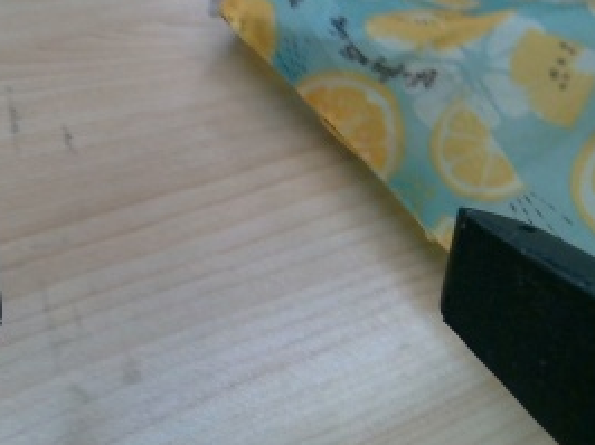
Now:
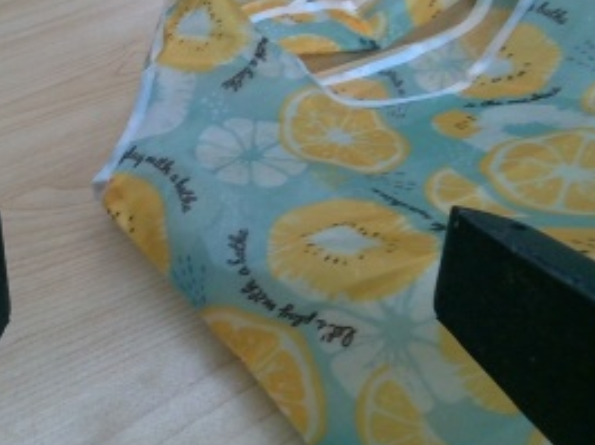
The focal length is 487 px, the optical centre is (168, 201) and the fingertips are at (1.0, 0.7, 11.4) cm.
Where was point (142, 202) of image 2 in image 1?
[253, 7]
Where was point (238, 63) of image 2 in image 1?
out of view
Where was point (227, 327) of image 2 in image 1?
[320, 94]
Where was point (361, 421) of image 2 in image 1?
[434, 146]
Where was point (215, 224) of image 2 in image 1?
[320, 13]
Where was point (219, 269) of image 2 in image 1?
[322, 38]
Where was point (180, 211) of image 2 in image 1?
[288, 7]
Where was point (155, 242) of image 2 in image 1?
[264, 33]
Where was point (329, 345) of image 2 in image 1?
[413, 89]
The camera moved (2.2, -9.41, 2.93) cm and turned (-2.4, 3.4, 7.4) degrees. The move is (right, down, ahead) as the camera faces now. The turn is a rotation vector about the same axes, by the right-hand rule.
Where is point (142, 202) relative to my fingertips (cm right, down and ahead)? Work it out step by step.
In image 1: (253, 7)
Lens distortion: small
With the camera's turn undone = (253, 7) rotated by (2.4, -3.4, -7.4) degrees = (198, -23)
Shift in y = -23 − 202 = -225 px
Pixels from centre = -23 − 201 = -224 px
Depth = (focal length × move down − pixels from centre × move ahead) ÷ shift = (487 × (-9.41) − (-224) × 2.93) ÷ (-225) = (-4582.67 − (-656.32)) ÷ (-225) = -3926.35 ÷ (-225) = 17.5 cm
Right of the camera = (x − centre x) × depth ÷ focal length = (142 − 168) × 17.5 ÷ 487 = -0.9 cm
Down from the camera = (y − centre y) × depth ÷ focal length = (202 − 201) × 17.5 ÷ 487 = 0.0 cm
From the fingertips = (right, down, depth) − fingertips = (-0.9, 0.0, 17.5) − (1.0, 0.7, 11.4) = (-1.9, -0.7, 6.1) cm
Between the fingers? no
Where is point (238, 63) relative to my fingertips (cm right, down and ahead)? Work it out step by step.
In image 1: out of view, so can't triangulate
Depth ≈ 20.1 cm
Right of the camera = (x − centre x) × depth ÷ focal length = (238 − 168) × 20.1 ÷ 487 = 2.9 cm
Down from the camera = (y − centre y) × depth ÷ focal length = (63 − 201) × 20.1 ÷ 487 = -5.7 cm
From the fingertips = (right, down, depth) − fingertips = (2.9, -5.7, 20.1) − (1.0, 0.7, 11.4) = (1.9, -6.4, 8.7) cm
Between the fingers? no
